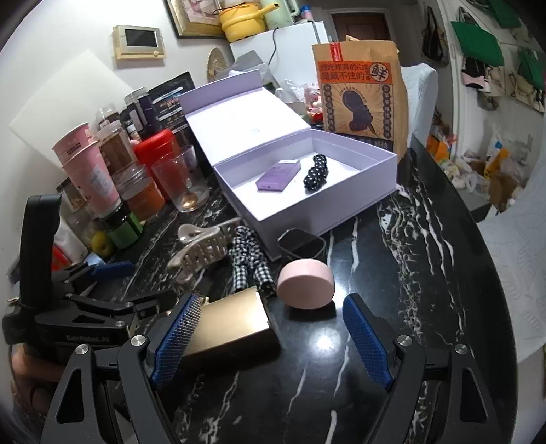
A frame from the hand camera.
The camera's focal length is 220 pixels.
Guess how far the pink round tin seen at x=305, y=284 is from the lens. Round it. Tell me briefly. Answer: 17 centimetres or so.
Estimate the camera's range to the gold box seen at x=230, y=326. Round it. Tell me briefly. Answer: Close to 15 centimetres.
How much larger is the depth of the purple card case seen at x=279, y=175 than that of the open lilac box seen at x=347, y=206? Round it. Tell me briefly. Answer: Just about 12 centimetres.
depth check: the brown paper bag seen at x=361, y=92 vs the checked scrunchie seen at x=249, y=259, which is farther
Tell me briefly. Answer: That's the brown paper bag.
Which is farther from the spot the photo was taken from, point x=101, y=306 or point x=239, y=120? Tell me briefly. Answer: The farther one is point x=239, y=120.
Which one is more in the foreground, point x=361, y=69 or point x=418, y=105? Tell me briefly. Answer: Point x=361, y=69 is nearer the lens.
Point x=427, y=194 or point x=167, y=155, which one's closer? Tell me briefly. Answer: Should be point x=427, y=194.
